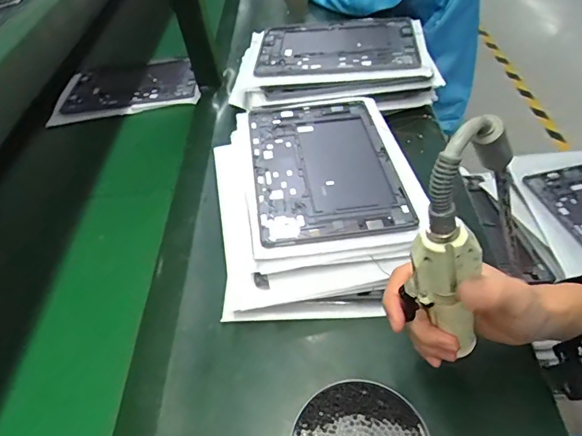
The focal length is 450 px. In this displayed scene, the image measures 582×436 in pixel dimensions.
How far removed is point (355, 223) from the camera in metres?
0.48

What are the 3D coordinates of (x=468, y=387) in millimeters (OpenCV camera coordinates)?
(161, 154, 409)

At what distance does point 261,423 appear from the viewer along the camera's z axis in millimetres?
400

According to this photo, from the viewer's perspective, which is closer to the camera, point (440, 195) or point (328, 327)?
point (440, 195)

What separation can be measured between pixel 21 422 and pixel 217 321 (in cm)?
22.7

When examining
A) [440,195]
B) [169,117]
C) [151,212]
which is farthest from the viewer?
[169,117]

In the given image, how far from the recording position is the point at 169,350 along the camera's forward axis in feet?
1.51

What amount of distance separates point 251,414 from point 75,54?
89.0cm

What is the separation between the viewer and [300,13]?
3.320ft

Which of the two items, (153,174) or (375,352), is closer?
(375,352)

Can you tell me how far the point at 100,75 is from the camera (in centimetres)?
89.4

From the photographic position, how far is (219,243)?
0.53 m

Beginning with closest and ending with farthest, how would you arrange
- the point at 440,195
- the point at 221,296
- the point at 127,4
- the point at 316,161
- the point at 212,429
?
the point at 440,195 < the point at 212,429 < the point at 221,296 < the point at 316,161 < the point at 127,4

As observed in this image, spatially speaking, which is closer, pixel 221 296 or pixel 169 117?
pixel 221 296

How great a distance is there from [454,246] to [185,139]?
526mm

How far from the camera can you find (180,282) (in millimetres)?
514

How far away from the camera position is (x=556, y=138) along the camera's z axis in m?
1.79

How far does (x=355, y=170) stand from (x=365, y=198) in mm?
52

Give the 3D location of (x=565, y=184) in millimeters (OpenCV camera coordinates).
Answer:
(476, -59, 779)

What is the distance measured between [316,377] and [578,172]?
2.135 feet

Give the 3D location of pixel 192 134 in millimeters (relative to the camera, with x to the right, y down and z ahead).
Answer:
(-155, -131, 708)

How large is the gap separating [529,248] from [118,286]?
0.60 m

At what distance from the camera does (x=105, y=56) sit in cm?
93.9
